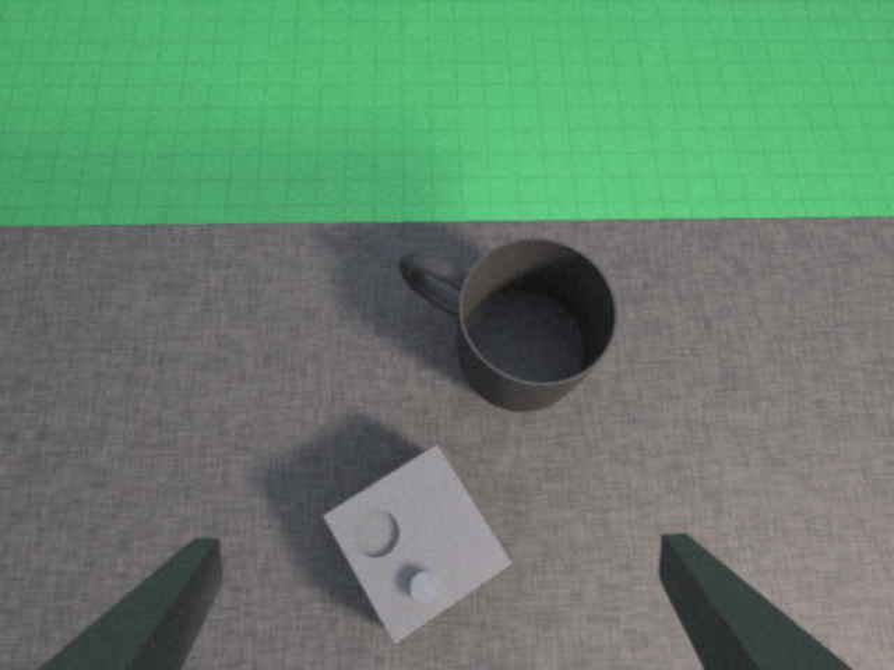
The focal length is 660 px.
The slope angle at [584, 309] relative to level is 88 degrees.
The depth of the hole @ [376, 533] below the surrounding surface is 0.3 centimetres.
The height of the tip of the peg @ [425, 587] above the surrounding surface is 0.6 centimetres.
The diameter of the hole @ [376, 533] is 2.1 centimetres.
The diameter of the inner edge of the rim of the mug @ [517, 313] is 7.1 centimetres.
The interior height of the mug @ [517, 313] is 5.7 centimetres.
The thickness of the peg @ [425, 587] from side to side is 1.3 centimetres.
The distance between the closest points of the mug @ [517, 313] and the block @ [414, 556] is 3.8 centimetres.
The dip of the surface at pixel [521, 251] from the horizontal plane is 90 degrees.
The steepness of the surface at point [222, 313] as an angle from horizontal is 0 degrees.
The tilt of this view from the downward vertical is 19 degrees.
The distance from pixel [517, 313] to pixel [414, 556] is 14.2 centimetres.
